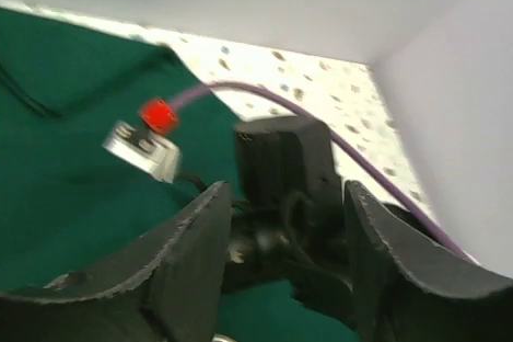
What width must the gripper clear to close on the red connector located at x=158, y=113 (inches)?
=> 1.0 in.
